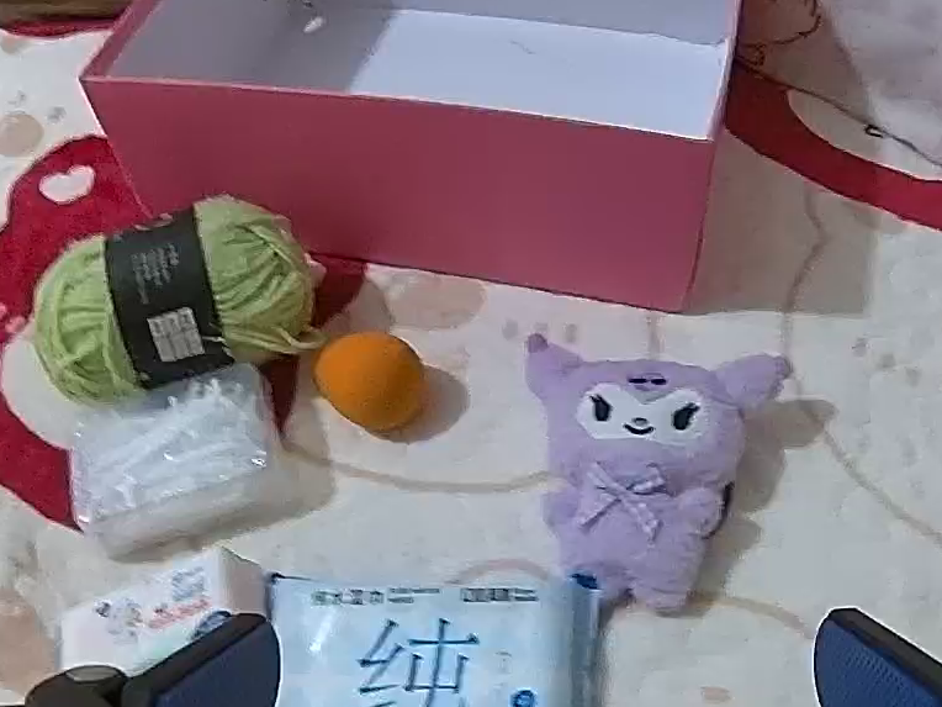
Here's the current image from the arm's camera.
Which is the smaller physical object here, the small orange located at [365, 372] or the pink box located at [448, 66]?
the small orange

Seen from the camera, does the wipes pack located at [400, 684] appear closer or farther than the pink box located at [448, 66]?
closer

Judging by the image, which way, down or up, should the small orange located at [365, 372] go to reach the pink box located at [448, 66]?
up

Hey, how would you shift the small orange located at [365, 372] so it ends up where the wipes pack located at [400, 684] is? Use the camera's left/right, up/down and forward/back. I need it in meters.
0.023m right, 0.111m down, 0.063m back

